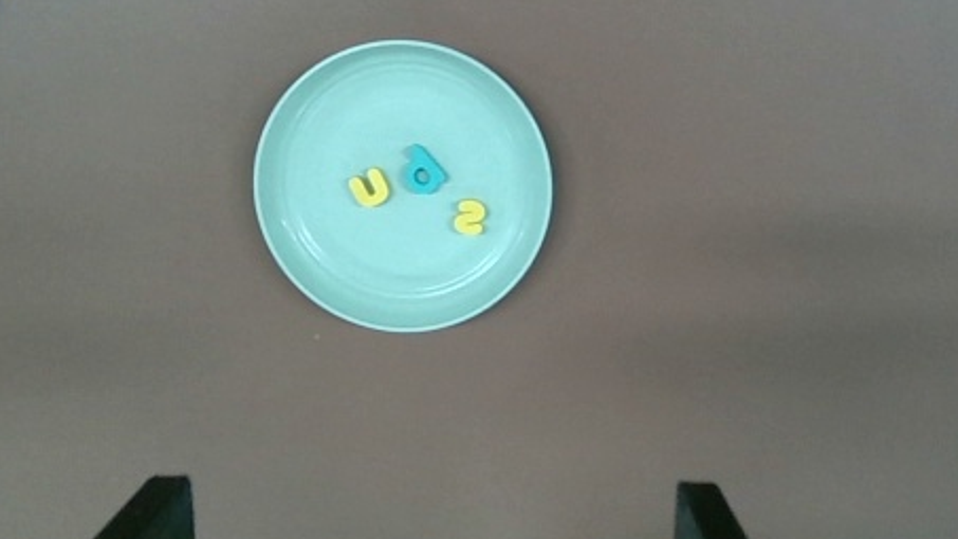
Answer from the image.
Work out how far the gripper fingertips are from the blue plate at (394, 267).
0.418 m.
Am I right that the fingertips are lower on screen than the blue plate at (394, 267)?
Yes.
